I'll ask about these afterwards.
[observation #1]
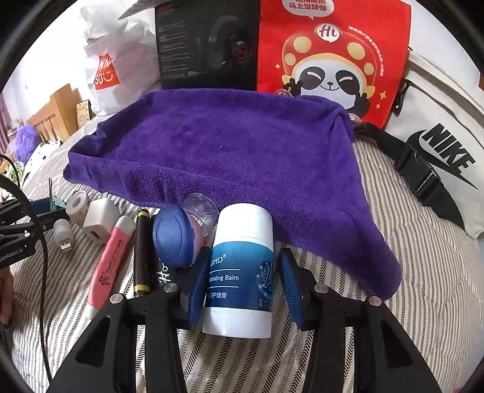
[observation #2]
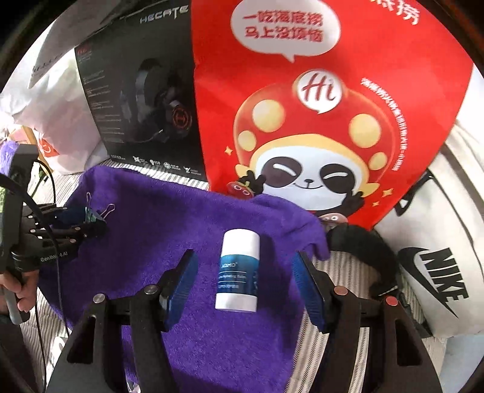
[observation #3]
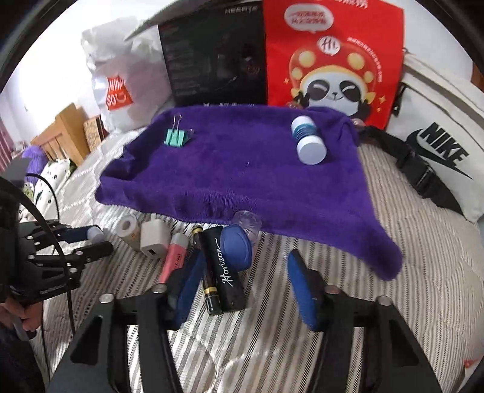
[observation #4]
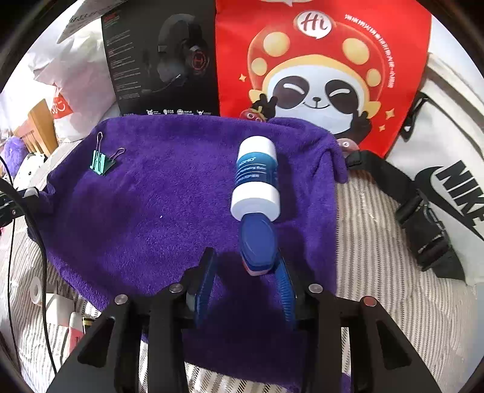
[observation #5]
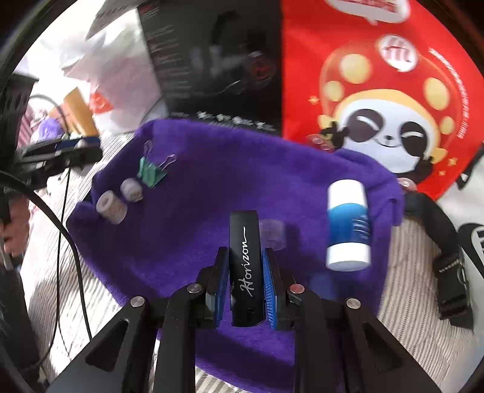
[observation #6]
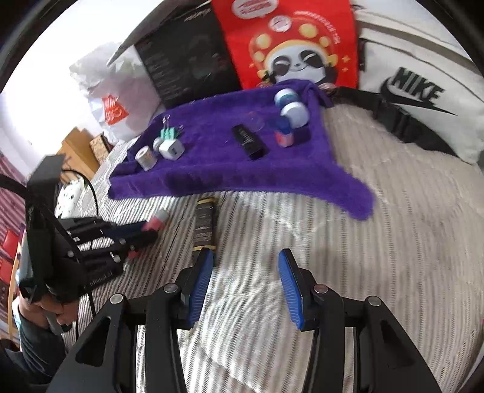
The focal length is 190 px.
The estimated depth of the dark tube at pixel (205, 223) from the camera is 188 millimeters.
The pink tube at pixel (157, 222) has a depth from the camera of 208 millimeters.
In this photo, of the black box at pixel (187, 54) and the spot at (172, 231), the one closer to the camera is the spot at (172, 231).
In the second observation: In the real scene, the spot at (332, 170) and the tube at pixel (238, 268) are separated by 120 millimeters, point to point.
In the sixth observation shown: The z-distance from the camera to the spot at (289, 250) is 113 millimeters.
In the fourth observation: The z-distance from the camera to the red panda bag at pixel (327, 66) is 132 millimeters.
